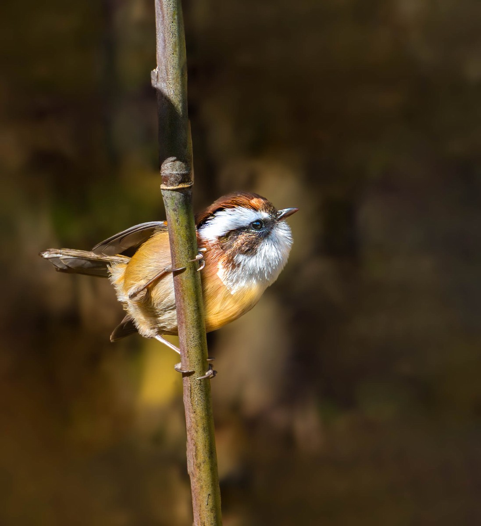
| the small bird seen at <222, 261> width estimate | 1.8 inches |
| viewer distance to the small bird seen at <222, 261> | 13.0 inches |
